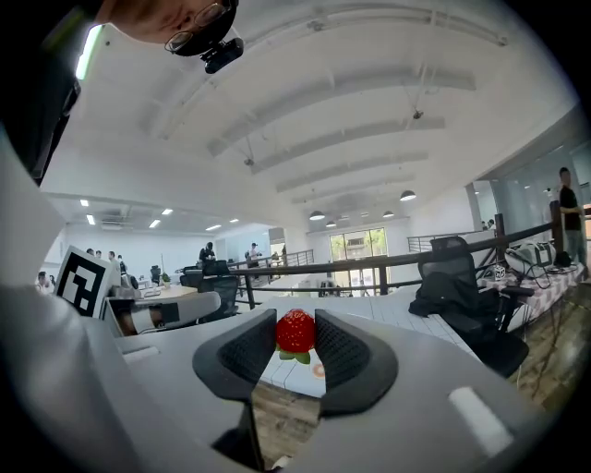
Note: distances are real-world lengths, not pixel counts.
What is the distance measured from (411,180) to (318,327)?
651.9 cm

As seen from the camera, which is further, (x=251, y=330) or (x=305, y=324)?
(x=305, y=324)

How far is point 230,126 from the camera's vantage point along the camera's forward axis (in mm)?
2109

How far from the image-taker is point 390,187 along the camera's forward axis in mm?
4903

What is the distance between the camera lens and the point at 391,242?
16.738 feet

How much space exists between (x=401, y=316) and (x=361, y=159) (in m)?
4.625

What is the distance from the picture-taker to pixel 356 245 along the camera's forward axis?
18.877 feet

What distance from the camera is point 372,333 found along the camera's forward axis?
0.061 meters

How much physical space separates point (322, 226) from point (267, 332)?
620.7cm

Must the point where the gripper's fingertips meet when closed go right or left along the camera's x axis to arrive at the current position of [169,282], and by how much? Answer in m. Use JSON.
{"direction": "left", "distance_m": 2.194}

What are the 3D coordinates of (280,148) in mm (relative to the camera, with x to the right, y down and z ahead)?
(-403, -2351, 3226)

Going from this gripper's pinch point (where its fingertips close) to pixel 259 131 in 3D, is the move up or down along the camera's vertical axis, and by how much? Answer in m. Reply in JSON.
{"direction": "up", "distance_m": 2.368}

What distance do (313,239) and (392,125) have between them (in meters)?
5.066

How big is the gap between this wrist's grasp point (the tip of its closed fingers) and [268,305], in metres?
1.094

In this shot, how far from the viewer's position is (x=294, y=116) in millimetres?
2272

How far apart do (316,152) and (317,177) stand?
1.166m

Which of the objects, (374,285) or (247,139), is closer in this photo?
(374,285)

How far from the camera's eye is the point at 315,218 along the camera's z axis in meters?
4.630

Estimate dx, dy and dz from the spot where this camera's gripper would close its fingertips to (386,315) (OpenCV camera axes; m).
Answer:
(0.503, 0.366, 0.521)

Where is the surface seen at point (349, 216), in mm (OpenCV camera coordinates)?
(2372, -987, 5886)

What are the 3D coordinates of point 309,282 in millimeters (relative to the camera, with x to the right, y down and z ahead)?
(708, 2196, 6864)

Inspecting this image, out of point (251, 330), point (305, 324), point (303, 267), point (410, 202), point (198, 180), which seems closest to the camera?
point (251, 330)

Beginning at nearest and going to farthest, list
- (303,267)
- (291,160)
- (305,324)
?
(305,324), (303,267), (291,160)

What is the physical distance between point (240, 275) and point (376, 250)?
223.86 inches

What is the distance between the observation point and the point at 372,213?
5.600m

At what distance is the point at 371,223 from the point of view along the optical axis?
18.243 feet

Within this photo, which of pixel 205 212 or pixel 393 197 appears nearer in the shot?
pixel 205 212
